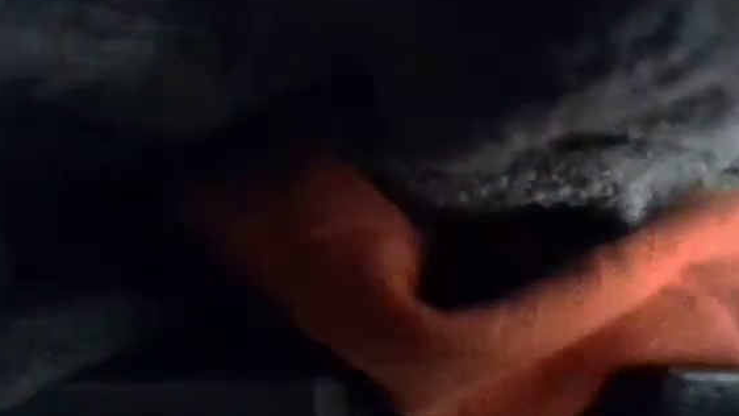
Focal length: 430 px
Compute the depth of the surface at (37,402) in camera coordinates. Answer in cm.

About 3.7 centimeters.

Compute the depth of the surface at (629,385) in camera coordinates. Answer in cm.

About 4.5 centimeters.

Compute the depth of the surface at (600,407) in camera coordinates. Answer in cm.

About 4.9 centimeters.

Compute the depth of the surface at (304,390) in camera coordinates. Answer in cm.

About 3.7 centimeters.

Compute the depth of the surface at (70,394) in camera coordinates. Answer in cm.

About 3.6 centimeters.

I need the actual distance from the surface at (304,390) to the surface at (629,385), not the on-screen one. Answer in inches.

About 1.4 inches apart.

